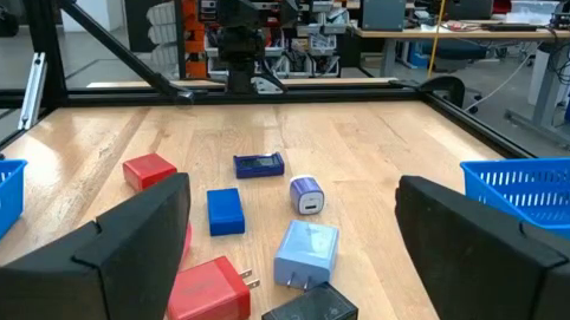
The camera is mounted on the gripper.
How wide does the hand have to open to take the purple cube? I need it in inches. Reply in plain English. Around 1.4 inches, I'd say.
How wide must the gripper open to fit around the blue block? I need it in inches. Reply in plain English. Around 1.3 inches, I'd say.
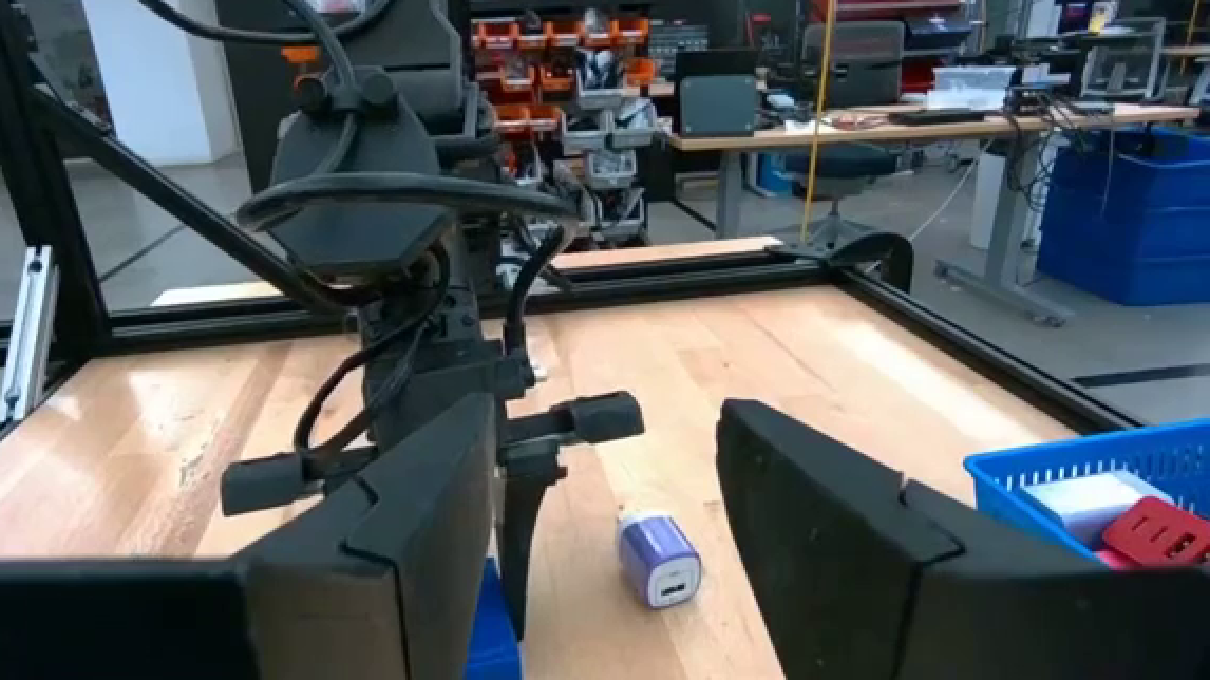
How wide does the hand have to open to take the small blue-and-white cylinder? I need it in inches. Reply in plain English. Around 1.5 inches, I'd say.
